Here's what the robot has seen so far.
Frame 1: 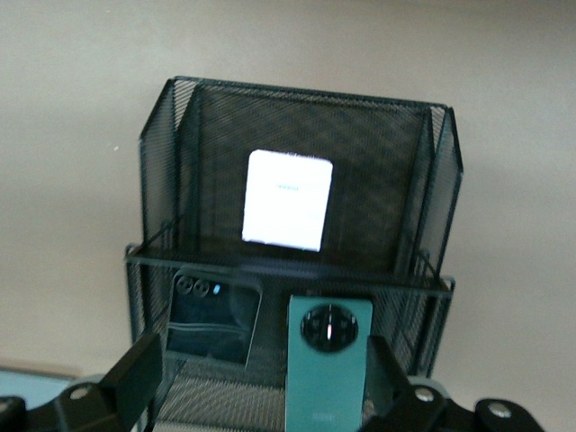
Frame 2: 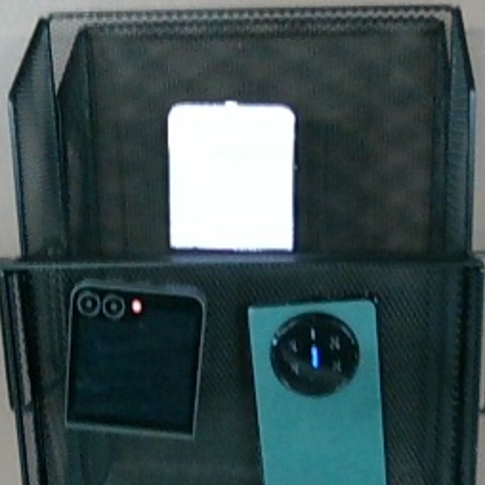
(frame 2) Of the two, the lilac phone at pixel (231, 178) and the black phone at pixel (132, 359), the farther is the lilac phone.
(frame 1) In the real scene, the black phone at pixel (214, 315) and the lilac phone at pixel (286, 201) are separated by 16 cm, point to point.
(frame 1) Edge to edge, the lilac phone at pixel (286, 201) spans 9 cm.
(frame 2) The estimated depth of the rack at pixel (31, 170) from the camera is 41 cm.
